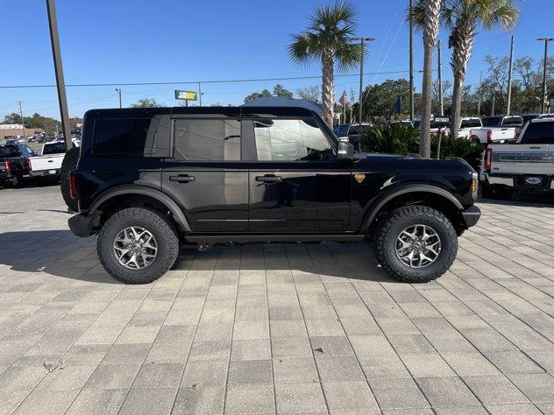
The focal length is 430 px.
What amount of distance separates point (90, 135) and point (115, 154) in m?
0.34

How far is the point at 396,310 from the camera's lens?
4053 mm

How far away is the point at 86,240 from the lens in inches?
275

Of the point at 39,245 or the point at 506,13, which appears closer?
the point at 39,245

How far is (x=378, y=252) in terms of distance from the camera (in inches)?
186

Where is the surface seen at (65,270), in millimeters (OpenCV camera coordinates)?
(-2682, 794, 5467)

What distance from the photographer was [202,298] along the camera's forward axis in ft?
14.5

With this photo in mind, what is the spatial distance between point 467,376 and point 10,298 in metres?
4.41

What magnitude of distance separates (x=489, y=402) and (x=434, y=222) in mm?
2239

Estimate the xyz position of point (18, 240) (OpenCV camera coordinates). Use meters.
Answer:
(-4.31, 0.55, 7.21)

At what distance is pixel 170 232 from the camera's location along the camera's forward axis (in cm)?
472

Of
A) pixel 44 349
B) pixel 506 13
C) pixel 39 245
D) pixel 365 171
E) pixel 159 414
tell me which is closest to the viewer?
pixel 159 414

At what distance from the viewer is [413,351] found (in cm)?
329

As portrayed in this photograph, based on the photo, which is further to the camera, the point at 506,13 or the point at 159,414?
the point at 506,13

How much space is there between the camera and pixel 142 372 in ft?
10.1

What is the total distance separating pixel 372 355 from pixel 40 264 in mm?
4609

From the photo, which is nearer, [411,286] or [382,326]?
[382,326]

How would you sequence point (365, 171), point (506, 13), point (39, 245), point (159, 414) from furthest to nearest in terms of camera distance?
point (506, 13)
point (39, 245)
point (365, 171)
point (159, 414)

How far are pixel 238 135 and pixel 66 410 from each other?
302 centimetres

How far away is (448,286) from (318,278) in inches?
55.0

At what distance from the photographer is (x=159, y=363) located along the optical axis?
3.18 metres

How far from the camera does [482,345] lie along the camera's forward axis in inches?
132

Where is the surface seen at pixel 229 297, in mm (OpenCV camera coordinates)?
(-493, 928, 4460)
